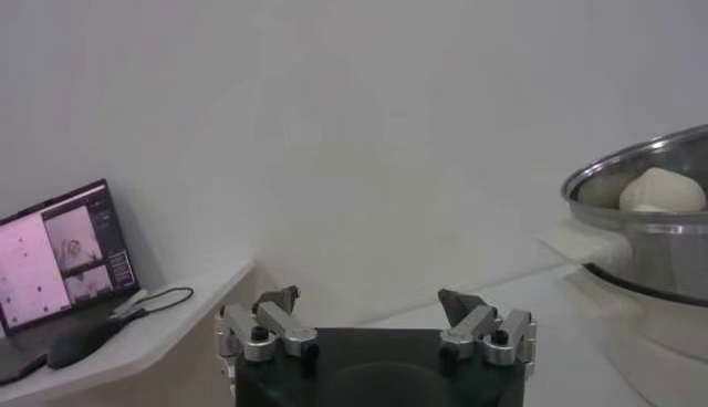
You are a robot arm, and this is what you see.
nearer of the steamer @ 652,239 and the point at 77,374: steamer @ 652,239
distance from camera to the bun @ 662,191 (cm): 39.8
estimated depth of the point at 122,49 (cm): 70.3
